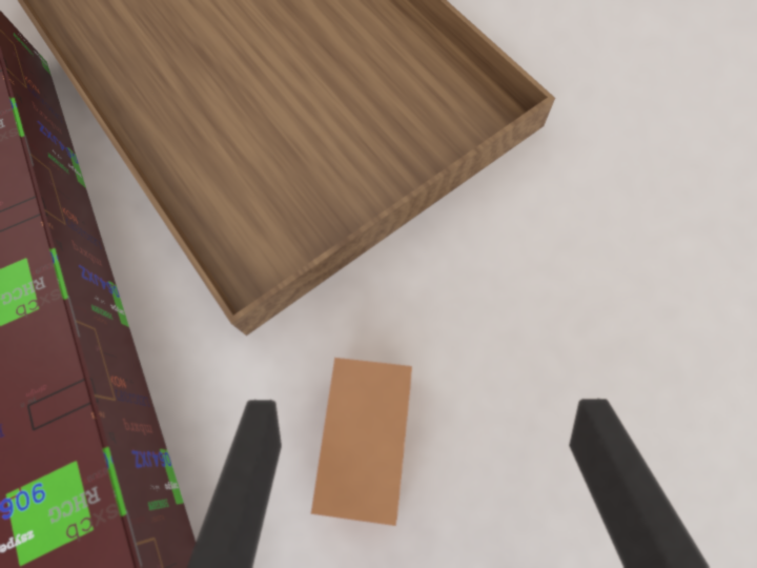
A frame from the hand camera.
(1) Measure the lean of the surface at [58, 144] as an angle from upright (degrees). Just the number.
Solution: 0
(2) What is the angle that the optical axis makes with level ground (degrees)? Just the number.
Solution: 70
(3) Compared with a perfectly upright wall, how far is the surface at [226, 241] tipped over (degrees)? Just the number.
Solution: 90
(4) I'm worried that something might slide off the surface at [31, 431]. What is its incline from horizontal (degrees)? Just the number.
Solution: 0
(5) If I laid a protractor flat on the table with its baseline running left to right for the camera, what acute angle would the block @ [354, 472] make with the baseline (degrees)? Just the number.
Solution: 83
